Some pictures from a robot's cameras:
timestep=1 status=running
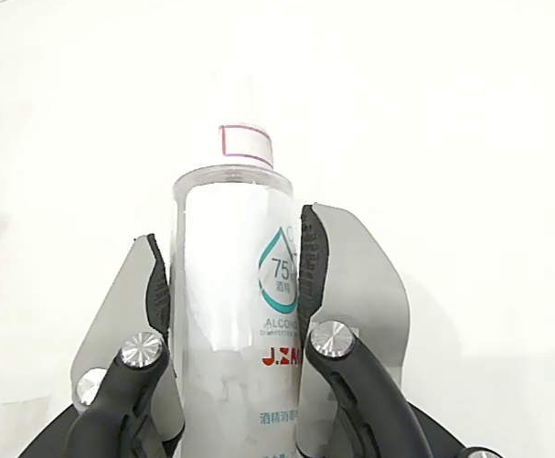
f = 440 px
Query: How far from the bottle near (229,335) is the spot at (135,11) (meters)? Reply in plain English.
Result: Approximately 0.245 meters.
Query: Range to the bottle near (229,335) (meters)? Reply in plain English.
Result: It's about 0.100 meters away.
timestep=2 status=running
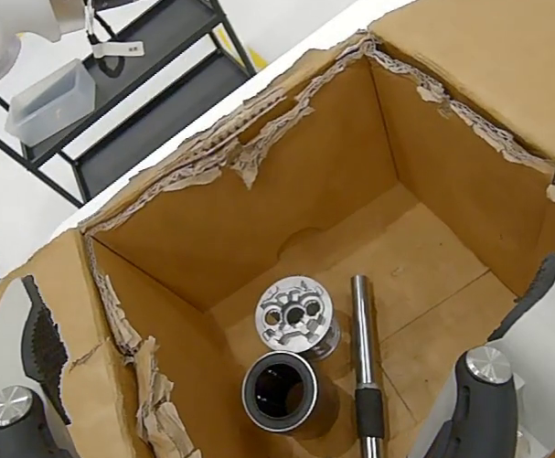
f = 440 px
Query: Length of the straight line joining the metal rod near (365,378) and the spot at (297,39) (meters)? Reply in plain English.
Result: Around 1.651 meters, point to point.
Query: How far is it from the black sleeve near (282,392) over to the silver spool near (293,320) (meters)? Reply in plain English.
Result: Around 0.050 meters.
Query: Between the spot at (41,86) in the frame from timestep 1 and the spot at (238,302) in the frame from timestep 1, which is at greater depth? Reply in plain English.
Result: The spot at (41,86) in the frame from timestep 1, I'd say.
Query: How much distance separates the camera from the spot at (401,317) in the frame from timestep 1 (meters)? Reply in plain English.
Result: About 0.093 meters.
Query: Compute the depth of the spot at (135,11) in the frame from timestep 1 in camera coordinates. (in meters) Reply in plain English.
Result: The camera is 0.272 meters from the spot at (135,11) in the frame from timestep 1.
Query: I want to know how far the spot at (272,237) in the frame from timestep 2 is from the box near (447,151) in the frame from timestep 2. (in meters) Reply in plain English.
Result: 0.158 meters
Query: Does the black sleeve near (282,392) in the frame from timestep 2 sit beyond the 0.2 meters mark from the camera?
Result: Yes.
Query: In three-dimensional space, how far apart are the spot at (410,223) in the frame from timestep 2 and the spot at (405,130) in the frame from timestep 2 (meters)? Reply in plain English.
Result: Roughly 0.096 meters.
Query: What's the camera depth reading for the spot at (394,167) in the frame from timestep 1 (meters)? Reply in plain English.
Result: 0.170 meters from the camera.
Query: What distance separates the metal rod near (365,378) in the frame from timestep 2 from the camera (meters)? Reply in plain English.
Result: The depth is 0.306 meters.
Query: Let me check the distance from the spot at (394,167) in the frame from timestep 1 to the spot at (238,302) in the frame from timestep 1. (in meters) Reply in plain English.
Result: It's about 0.096 meters.
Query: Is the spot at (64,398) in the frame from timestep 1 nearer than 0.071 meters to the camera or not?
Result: No.
